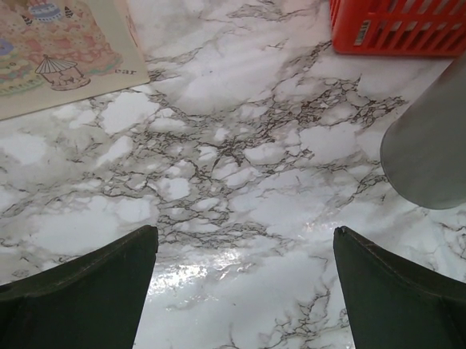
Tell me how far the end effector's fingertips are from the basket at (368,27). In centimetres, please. 25.7 cm
